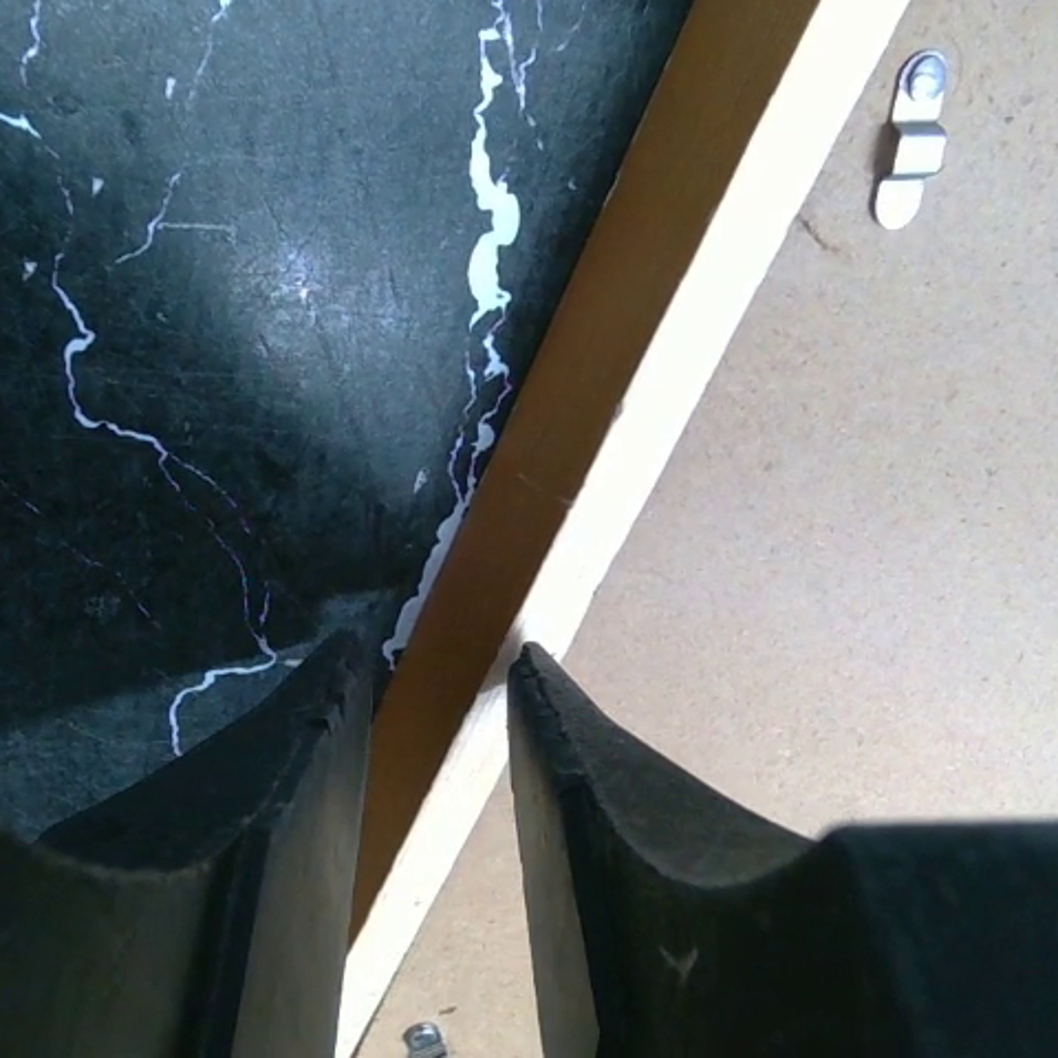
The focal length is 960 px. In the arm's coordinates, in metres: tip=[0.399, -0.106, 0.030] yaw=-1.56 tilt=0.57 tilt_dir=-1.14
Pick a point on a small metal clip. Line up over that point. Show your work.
Small metal clip: at (924, 71)
Spot straight below the gripper: (393, 600)
Error right in the picture: about 0.082 m
Error up in the picture: about 0.076 m
Picture right, in the arm's axes = (cos(yaw), sin(yaw)) = (cos(-1.56), sin(-1.56)) = (0.011, -1.000)
Picture up, in the arm's axes = (-sin(yaw), cos(yaw)) = (1.000, 0.011)
Move = error right * picture right + error up * picture up = 0.082 * (0.011, -1.000) + 0.076 * (1.000, 0.011) = (0.077, -0.081) m
Goal = tip + move = (0.399, -0.106) + (0.077, -0.081) = (0.476, -0.187) m
Length of the move = sqrt(0.077^2 + (-0.081)^2) = 0.112 m
Lined up before the move (within 0.02 m)? 0.112 >= 0.02, so no
